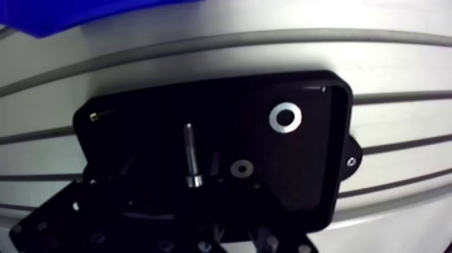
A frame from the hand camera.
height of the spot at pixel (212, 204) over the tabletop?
8.8 cm
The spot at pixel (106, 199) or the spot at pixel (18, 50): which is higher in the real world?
the spot at pixel (106, 199)
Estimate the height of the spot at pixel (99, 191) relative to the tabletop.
8.0 cm
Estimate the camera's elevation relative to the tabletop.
16.6 cm
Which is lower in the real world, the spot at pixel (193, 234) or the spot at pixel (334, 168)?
the spot at pixel (334, 168)
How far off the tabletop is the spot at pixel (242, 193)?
7.6 cm
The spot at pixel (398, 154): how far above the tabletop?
0.0 cm
